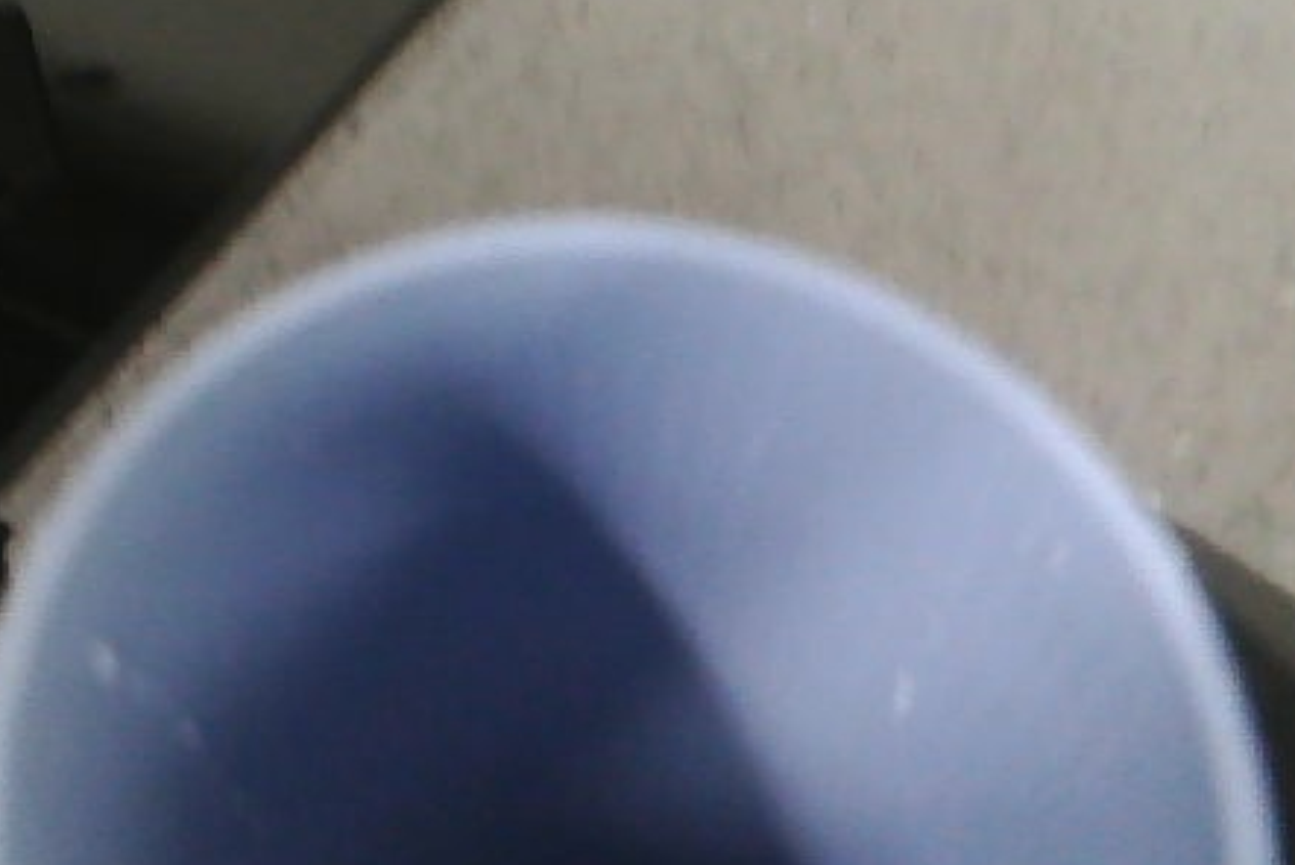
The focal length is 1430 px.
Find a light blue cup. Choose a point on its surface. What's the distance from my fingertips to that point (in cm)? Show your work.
Where the fingertips would meet: at (562, 623), depth ≈ 11.7 cm
Light blue cup: at (622, 570), depth ≈ 11.7 cm
Forward = object depth - fingertip depth = 11.7 - 11.7 = 0.0 cm
Right of the fingertips ≈ 0.5 cm
Down from the fingertips ≈ -0.4 cm
Total distance = sqrt(forward^2 + right^2 + down^2) = sqrt(0.0^2 + 0.5^2 + (-0.4)^2) = 0.6 cm
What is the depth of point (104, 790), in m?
0.098
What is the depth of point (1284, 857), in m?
0.089
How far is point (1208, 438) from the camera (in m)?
0.250
